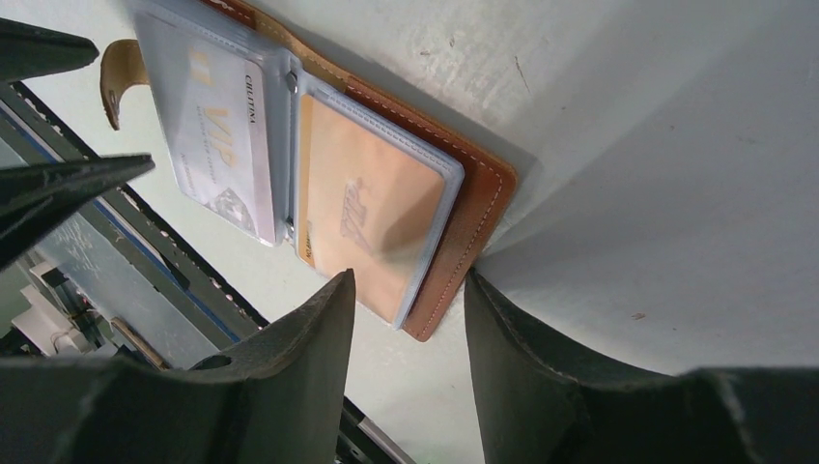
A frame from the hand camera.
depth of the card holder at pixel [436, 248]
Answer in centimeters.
Roughly 14.4 centimeters.
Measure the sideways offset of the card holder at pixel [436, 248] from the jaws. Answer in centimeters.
Right: 1.0 centimeters.
